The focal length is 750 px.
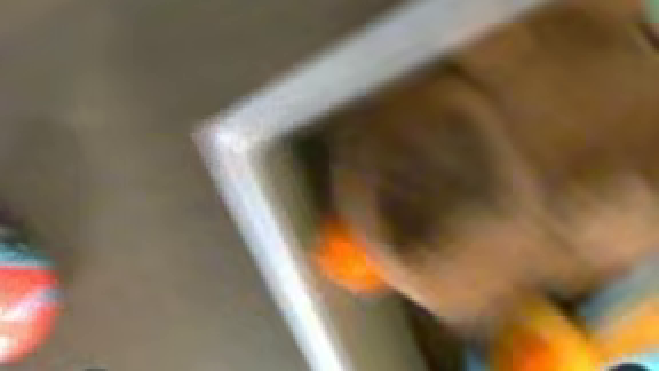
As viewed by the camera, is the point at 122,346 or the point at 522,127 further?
the point at 122,346

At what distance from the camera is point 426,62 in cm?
21.6

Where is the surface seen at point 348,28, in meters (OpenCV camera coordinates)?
(0.009, -0.065, 0.305)

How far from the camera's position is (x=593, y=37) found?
20.5 centimetres

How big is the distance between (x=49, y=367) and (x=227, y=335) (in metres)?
0.095

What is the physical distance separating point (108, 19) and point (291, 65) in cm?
9.2

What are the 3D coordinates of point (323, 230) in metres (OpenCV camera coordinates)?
(-0.001, 0.013, 0.231)

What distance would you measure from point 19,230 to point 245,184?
194 mm

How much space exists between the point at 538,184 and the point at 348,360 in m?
0.075

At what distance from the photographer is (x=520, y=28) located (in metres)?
0.211

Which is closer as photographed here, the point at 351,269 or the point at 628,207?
the point at 628,207

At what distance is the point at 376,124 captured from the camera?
0.712ft

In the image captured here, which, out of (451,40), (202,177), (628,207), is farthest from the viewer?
(202,177)

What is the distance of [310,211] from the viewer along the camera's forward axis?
0.765 feet

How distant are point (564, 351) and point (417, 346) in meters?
0.072

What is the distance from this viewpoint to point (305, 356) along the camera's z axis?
32.5 cm

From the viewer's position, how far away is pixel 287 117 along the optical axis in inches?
8.54

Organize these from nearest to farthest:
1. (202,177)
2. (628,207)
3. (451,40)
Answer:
1. (628,207)
2. (451,40)
3. (202,177)

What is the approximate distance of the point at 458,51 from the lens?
214 millimetres

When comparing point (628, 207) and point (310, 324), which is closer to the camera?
point (628, 207)

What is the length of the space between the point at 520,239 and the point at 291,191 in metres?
0.072

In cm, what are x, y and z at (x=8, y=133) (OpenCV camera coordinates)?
(-15.2, -2.5, 36.2)

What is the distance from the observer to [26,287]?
1.078 feet
